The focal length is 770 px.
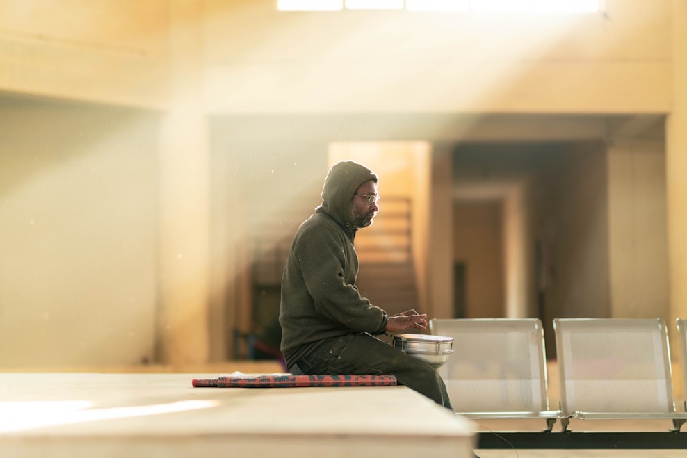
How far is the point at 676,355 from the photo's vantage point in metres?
10.9

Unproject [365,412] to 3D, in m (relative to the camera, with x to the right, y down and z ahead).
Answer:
(0.09, 0.73, 3.08)

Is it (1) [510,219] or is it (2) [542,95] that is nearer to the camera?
(2) [542,95]

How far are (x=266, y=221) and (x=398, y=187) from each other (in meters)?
3.67

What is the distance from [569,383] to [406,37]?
6.73m

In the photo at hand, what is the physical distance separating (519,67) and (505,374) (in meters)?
6.55

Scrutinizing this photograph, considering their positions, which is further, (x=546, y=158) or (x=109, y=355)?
(x=546, y=158)

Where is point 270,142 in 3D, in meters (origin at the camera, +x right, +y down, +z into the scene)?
(-1.20, -1.42, 12.71)

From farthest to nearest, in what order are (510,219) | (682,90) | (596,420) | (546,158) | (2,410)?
1. (510,219)
2. (546,158)
3. (682,90)
4. (596,420)
5. (2,410)

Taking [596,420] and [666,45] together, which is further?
[666,45]

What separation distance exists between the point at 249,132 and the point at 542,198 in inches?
354

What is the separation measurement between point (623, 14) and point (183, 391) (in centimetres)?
941

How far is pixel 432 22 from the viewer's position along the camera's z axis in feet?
35.8

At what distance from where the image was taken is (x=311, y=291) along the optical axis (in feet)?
13.3

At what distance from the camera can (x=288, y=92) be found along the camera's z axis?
1078 centimetres

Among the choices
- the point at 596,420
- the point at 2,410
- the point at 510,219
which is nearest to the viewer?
the point at 2,410

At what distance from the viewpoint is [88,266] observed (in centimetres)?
1168

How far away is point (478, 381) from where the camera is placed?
5.36 m

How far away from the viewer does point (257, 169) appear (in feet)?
47.3

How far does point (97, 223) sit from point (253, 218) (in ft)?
13.2

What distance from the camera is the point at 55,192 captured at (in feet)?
37.7

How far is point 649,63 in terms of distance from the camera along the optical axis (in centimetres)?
1090

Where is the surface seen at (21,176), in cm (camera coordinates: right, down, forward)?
(-467, -76, 1118)
